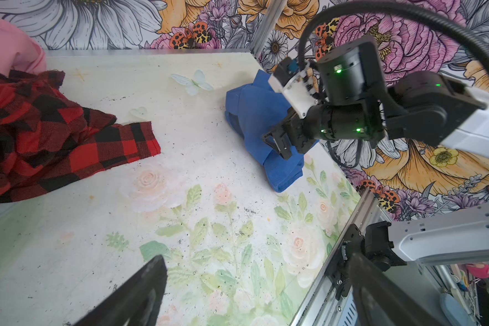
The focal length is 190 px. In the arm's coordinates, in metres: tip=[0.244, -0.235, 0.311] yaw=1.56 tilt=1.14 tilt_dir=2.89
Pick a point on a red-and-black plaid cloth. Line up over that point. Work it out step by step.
Red-and-black plaid cloth: pixel (61, 141)
Where the gripper would land: (177, 292)
Gap right in the picture ≈ -0.207 m
Gap up in the picture ≈ 0.167 m
Picture right, in the arm's axes = (cos(yaw), sin(yaw)) = (cos(1.56), sin(1.56)) = (0.011, 1.000)
Picture up, in the arm's axes = (-sin(yaw), cos(yaw)) = (-1.000, 0.011)
Move = gap right × picture right + gap up × picture up = -0.207 × (0.011, 1.000) + 0.167 × (-1.000, 0.011) = (-0.169, -0.205) m
New position = tip + move = (0.244, -0.235) + (-0.169, -0.205) = (0.075, -0.440) m
Distance to move = √((-0.169)² + (-0.205)²) = 0.266 m
Lined up before moving (within 0.02 m)? 0.266 ≥ 0.02, so no
